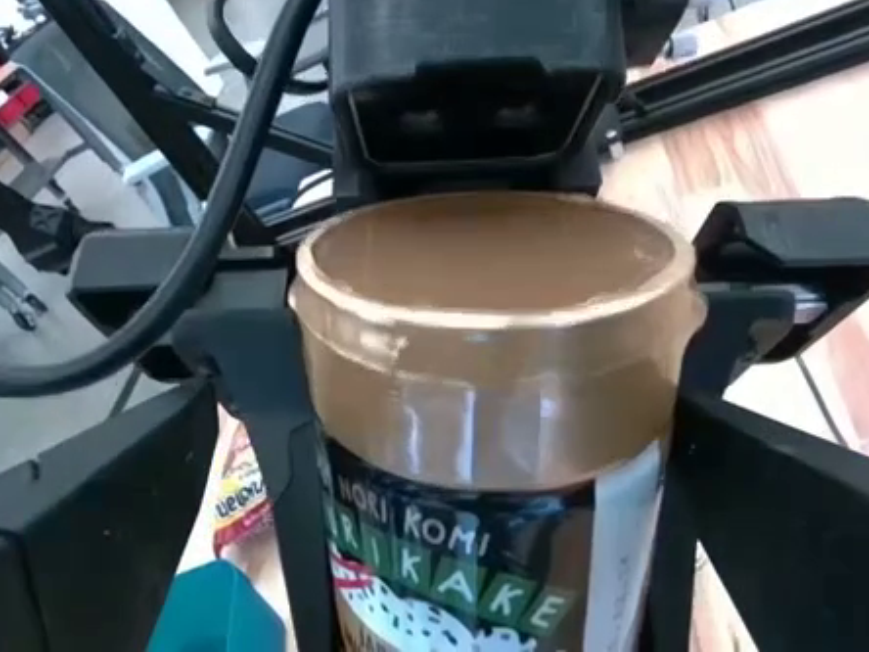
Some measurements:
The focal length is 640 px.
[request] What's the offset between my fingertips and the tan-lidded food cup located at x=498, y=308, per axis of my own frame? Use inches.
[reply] 0.1 inches right, 1.1 inches up, 1.0 inches back.
